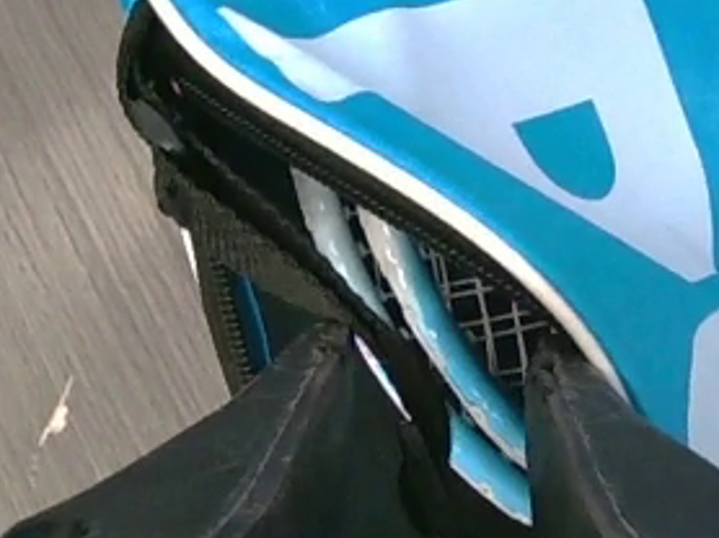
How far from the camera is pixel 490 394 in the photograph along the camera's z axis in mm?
167

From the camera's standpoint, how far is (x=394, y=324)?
17.1cm

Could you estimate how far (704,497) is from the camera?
84 millimetres

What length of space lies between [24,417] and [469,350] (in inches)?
8.55

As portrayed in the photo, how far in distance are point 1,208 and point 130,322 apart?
6.5 centimetres

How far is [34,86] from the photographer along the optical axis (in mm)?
361

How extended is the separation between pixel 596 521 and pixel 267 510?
0.027 meters

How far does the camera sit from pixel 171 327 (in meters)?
0.331

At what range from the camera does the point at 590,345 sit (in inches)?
6.37

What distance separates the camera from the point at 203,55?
171 mm

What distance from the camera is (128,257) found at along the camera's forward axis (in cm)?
33.9

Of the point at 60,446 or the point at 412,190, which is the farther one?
the point at 60,446

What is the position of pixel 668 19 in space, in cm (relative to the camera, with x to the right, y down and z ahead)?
(6.5, -5.2, 20.5)

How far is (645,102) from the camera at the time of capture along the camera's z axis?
0.199 metres

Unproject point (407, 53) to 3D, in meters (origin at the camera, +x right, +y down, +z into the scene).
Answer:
(0.009, -0.040, 0.186)

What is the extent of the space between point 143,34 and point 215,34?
0.015 m

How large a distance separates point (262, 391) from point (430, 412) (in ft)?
0.187

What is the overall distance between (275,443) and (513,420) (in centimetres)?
7.4

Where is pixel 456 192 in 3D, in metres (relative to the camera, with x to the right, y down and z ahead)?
(0.016, -0.012, 0.164)
